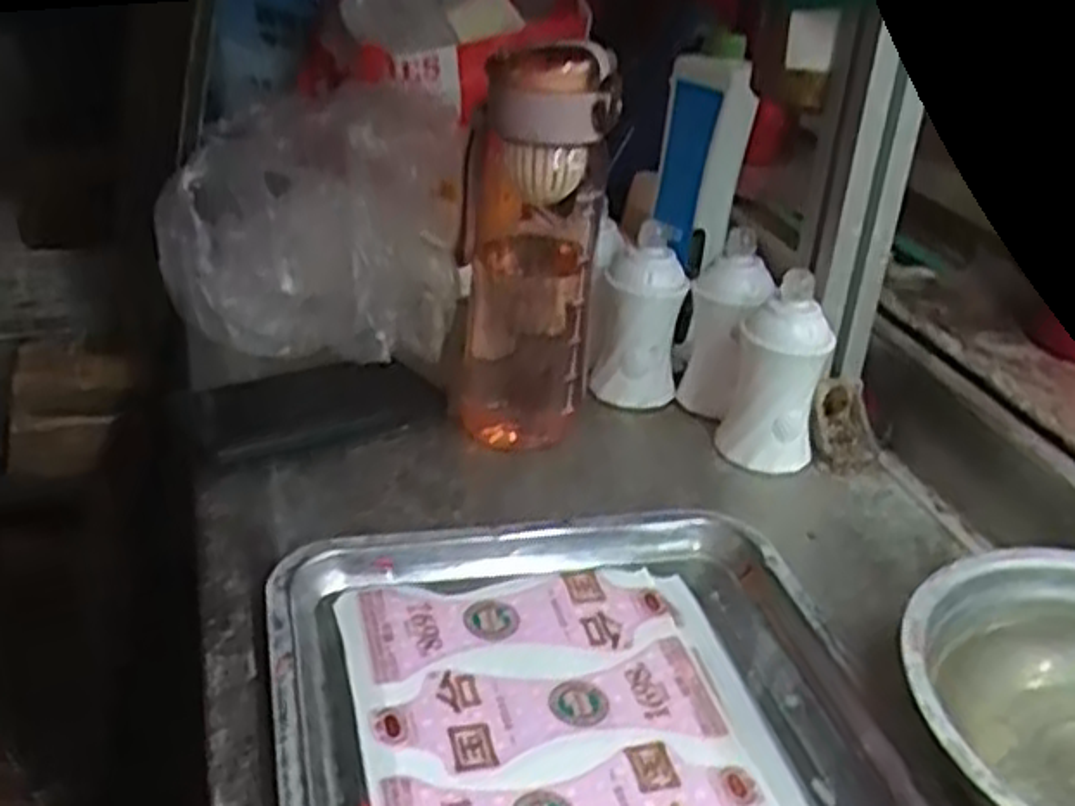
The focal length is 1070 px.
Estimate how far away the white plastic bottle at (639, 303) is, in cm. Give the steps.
Opposite edges: (656, 220), (628, 410)
Real size: about 12.7 cm
Size in the image = sqrt((656 - 628)^2 + (410 - 220)^2) = 192 px
Depth = focal length * real size / size in the image = 1070 * 12.7 / 192 = 70.8 cm
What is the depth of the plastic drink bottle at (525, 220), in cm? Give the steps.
Opposite edges: (559, 41), (502, 450)
Real size: about 24.4 cm
Size in the image = sqrt((559 - 502)^2 + (450 - 41)^2) = 413 px
Depth = focal length * real size / size in the image = 1070 * 24.4 / 413 = 63.2 cm
